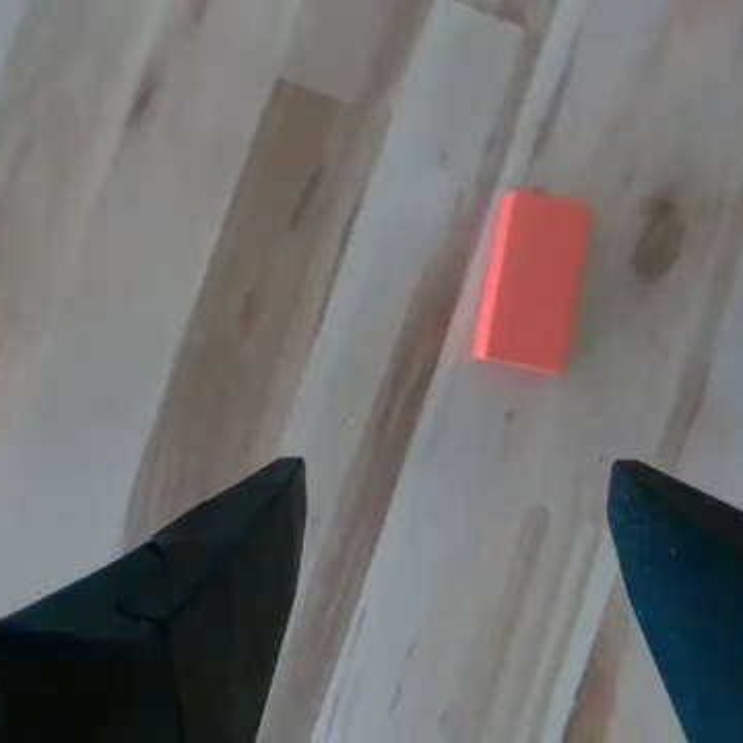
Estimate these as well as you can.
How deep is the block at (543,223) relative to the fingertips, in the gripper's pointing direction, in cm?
Approx. 13.6 centimetres
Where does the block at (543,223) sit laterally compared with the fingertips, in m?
Right by 0.035 metres
